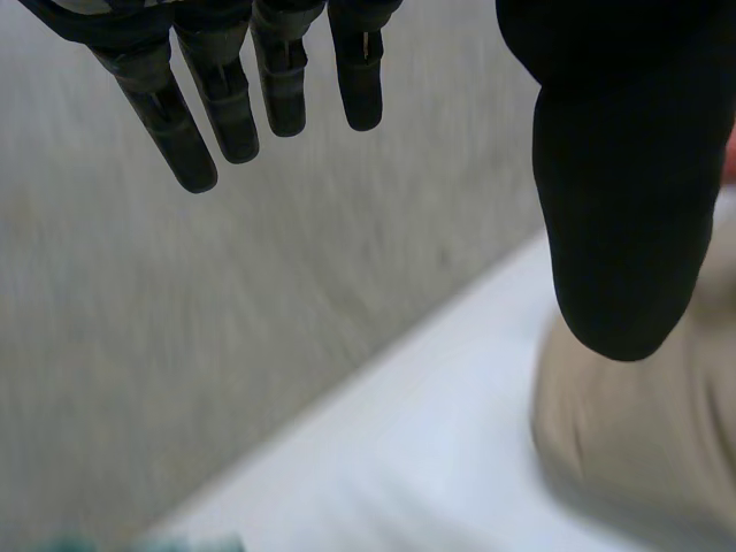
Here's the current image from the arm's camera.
Please identify which of the spot at (514, 228) and the spot at (136, 346) is nearest the camera. Tell me briefly.
Answer: The spot at (136, 346) sits closer.
The spot at (201, 208) further away than the spot at (406, 275)? Return a boolean.
Answer: false
Taking 30cm as the threshold, is the spot at (36, 32) beyond it from the camera? Return a boolean.
Answer: true
depth of the spot at (201, 214)
I need it in cm. Tell me briefly.
Answer: Its depth is about 59.3cm.
